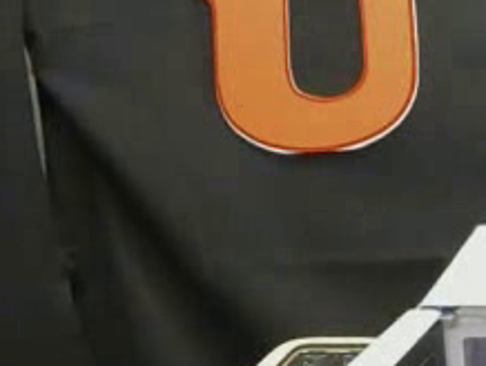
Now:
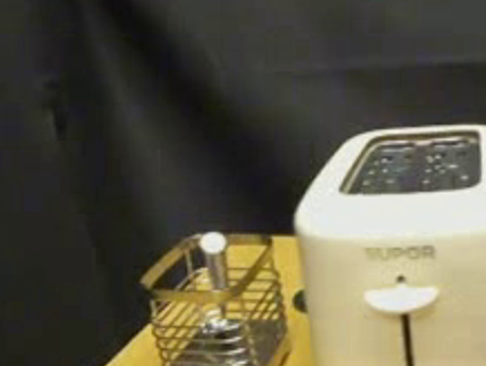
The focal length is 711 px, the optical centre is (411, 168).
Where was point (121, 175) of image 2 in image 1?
[131, 335]
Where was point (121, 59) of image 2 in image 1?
[128, 238]
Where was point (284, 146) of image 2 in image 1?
[261, 323]
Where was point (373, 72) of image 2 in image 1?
[335, 265]
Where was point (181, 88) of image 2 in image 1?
[176, 266]
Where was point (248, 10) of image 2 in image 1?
[228, 206]
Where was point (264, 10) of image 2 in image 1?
[240, 207]
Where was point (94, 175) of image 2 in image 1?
[106, 330]
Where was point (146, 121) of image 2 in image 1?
[148, 290]
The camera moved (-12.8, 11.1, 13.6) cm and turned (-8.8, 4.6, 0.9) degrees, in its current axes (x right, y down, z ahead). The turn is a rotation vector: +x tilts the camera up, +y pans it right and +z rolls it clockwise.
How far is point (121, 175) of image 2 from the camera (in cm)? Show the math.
Match in image 1: (131, 335)
Lens distortion: too large to triangulate
Estimated depth ~ 75.7 cm
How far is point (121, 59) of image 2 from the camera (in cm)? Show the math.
Match in image 1: (128, 238)
Lens distortion: too large to triangulate
Estimated depth ~ 72.4 cm
